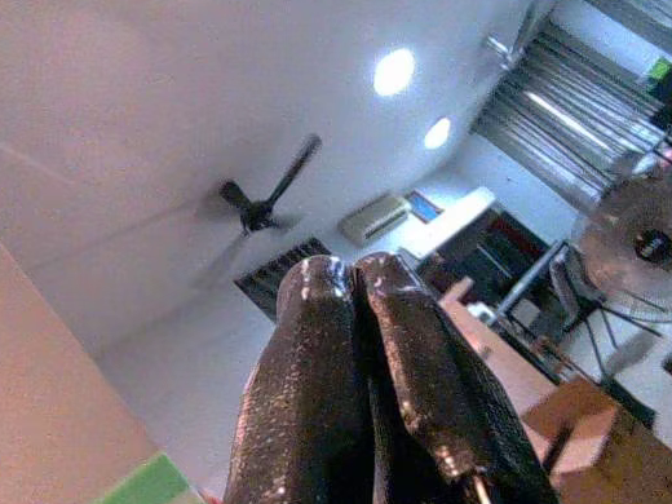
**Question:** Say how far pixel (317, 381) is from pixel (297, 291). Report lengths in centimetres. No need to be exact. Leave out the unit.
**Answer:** 2

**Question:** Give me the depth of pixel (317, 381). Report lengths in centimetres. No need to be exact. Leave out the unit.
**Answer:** 6

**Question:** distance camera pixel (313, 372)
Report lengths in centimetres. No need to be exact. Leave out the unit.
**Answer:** 6

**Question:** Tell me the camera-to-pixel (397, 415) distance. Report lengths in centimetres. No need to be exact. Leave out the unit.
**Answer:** 6

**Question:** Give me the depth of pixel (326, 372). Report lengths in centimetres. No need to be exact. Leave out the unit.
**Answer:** 6

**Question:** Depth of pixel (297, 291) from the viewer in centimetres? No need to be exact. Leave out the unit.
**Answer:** 8

